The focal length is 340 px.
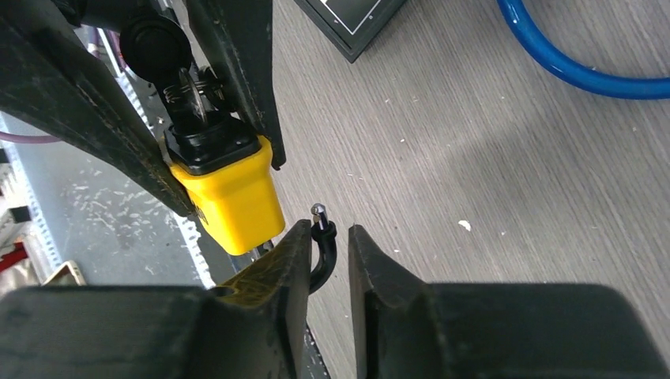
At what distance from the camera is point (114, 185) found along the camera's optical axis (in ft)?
1.564

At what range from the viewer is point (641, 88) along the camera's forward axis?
19.6 cm

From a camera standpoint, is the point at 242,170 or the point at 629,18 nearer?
the point at 242,170

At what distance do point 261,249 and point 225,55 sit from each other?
0.291 m

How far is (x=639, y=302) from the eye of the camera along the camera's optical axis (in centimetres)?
22.3

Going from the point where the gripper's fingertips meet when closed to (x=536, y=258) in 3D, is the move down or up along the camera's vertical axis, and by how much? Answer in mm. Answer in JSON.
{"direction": "down", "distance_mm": 33}

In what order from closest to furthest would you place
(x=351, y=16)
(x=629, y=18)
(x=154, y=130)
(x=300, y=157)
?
(x=629, y=18) → (x=351, y=16) → (x=300, y=157) → (x=154, y=130)

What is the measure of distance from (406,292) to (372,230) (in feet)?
0.762

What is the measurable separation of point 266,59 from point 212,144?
1.20 inches

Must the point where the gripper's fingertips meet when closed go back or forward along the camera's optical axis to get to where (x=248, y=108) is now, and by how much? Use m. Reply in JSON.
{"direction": "back", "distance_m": 0.045}

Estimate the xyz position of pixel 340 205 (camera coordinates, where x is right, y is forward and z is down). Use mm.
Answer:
(3, 317, 14)

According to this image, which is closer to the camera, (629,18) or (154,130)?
(629,18)

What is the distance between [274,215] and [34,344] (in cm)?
8.7

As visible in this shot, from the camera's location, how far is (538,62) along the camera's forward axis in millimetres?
218

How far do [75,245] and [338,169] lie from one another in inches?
20.28

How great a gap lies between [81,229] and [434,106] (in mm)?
572

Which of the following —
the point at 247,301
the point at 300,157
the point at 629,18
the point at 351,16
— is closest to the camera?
the point at 247,301

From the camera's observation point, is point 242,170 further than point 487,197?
No

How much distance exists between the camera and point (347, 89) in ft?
0.962

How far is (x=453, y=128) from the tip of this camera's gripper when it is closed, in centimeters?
15.6

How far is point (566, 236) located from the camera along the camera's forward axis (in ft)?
0.775

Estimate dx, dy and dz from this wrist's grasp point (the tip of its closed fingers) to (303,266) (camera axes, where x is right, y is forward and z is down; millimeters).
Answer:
(-7, -46, 6)

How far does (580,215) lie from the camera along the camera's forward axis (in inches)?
9.07

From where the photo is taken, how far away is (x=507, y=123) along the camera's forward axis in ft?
0.791

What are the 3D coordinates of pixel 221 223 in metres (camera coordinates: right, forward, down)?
(-0.036, 0.107, 0.010)

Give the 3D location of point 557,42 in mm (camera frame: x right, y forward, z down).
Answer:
(143, 220, -96)

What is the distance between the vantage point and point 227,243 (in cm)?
11.3
